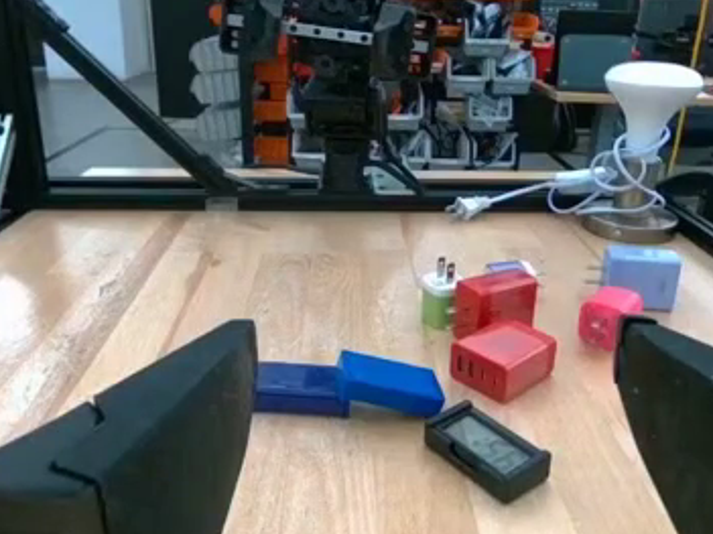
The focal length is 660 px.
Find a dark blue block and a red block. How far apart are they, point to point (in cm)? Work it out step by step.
Dark blue block: pixel (397, 384), depth ≈ 38.4 cm
Red block: pixel (500, 360), depth ≈ 40.7 cm
Gap in the image plane ≈ 6.6 cm
Depth gap = 40.7 − 38.4 = 2.3 cm
Total distance = √(gap in the image plane² + depth gap²) = √(6.6² + 2.3²) = 7.0 cm
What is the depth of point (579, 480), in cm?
34.4
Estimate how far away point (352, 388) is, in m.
0.381
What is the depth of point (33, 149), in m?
0.723
